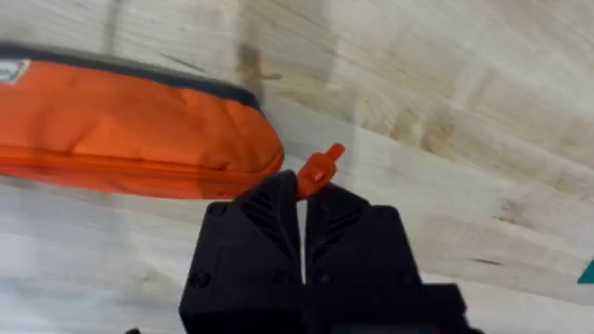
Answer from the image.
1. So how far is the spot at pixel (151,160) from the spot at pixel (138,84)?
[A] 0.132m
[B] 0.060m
B
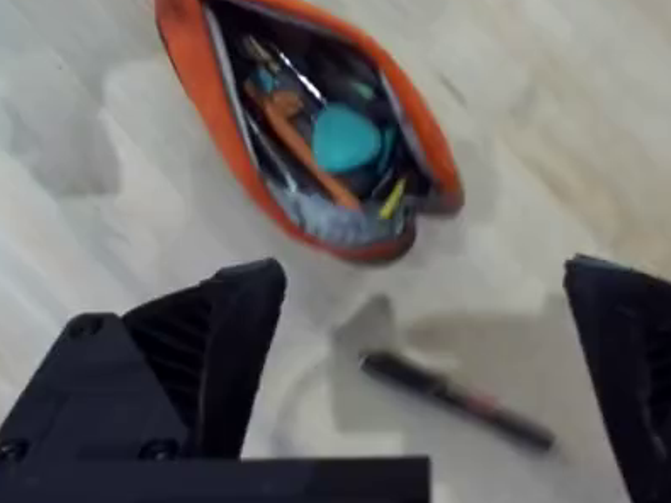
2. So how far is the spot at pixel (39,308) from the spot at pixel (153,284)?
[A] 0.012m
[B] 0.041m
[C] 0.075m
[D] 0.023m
C
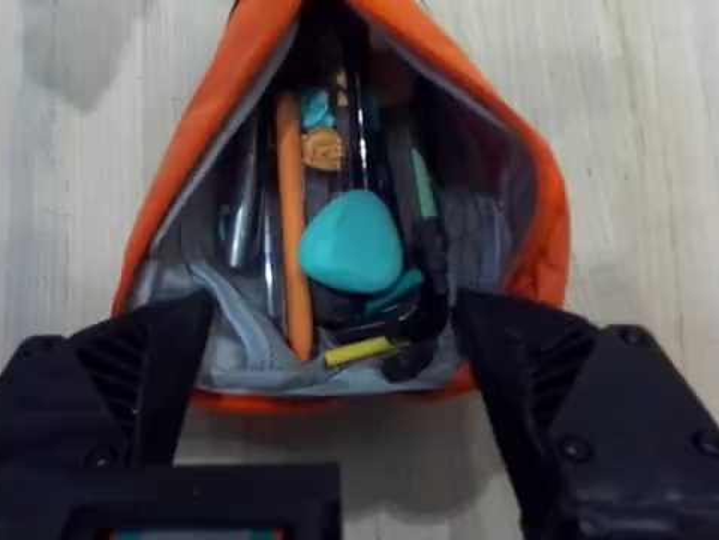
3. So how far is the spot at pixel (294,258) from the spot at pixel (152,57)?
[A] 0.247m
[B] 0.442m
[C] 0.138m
C
